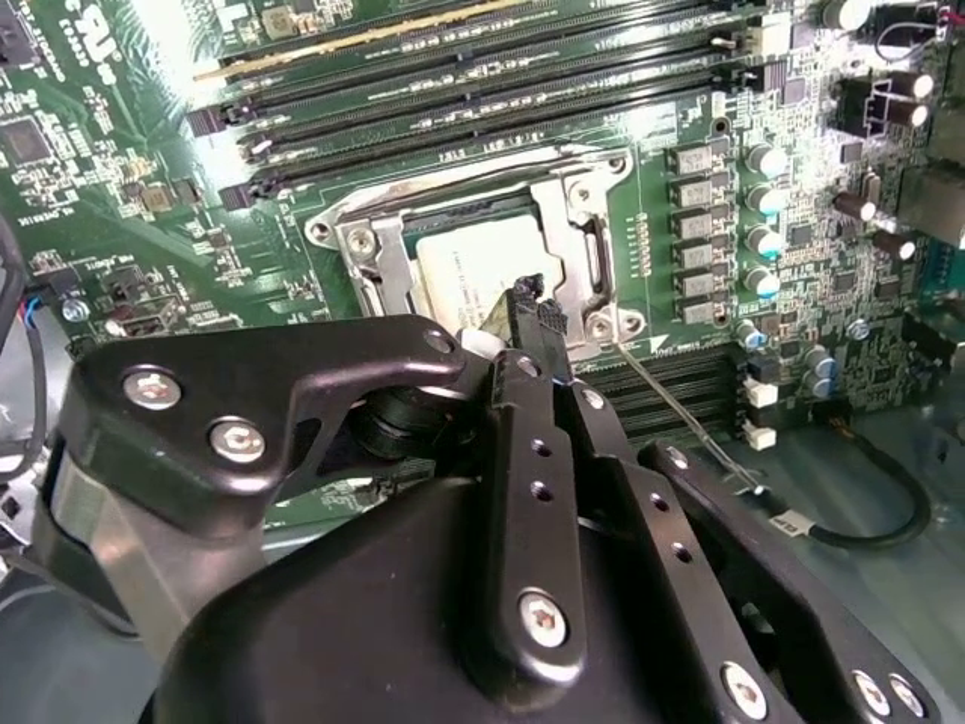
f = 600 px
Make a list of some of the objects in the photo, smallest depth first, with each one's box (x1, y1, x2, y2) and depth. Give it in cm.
1. black cable: [0, 320, 47, 484]; 16.9 cm
2. green motherboard: [0, 0, 947, 430]; 18.2 cm

